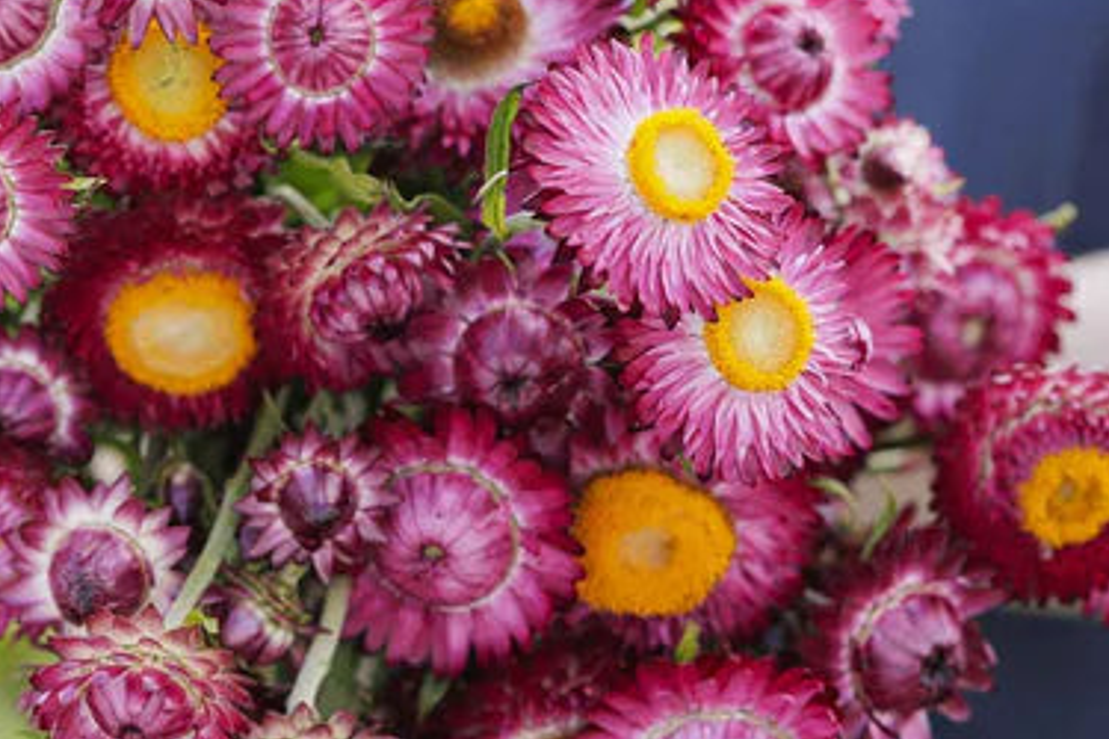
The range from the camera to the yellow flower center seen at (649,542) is 23 inches.
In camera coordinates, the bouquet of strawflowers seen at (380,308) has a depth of 22 inches.
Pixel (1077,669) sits 33 inches from the camera.
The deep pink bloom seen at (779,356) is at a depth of 22 inches.
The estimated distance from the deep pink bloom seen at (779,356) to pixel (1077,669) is 12 inches.
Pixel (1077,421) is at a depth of 24 inches.
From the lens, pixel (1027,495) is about 23 inches away.
